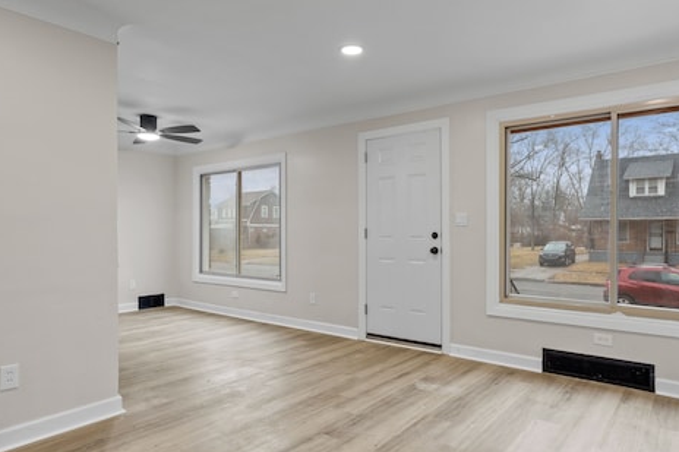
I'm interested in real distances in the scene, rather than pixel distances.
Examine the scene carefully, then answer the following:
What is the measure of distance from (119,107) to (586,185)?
4.48 metres

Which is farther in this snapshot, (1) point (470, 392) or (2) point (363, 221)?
(2) point (363, 221)

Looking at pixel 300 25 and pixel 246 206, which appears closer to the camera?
pixel 300 25

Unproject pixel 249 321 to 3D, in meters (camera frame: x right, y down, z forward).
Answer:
(-1.12, 1.21, 5.82)

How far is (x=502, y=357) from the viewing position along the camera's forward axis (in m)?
3.76

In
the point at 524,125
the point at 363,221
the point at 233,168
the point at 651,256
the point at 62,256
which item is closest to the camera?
the point at 62,256

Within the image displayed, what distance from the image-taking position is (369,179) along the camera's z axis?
4769mm

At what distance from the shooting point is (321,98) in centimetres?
446

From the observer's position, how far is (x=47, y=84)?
2657mm

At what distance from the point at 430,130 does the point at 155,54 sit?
93.5 inches

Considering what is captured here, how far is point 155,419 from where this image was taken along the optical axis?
2.79m

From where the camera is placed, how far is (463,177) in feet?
13.4

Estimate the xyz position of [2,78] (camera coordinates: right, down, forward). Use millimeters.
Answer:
(-1733, -760, 2506)

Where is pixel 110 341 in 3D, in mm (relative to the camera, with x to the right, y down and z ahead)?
(-1398, 714, 2885)

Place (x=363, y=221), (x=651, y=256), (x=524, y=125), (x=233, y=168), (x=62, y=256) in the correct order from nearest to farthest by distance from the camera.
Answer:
(x=62, y=256) → (x=651, y=256) → (x=524, y=125) → (x=363, y=221) → (x=233, y=168)

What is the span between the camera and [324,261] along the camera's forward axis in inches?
203

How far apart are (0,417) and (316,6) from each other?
2767mm

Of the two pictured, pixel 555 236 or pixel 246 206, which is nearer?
pixel 555 236

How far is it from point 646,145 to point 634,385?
68.7 inches

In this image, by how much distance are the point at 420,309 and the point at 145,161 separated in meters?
4.68

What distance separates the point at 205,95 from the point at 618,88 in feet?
11.5

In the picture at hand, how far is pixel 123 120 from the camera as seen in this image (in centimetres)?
504

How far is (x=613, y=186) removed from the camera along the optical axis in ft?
11.0
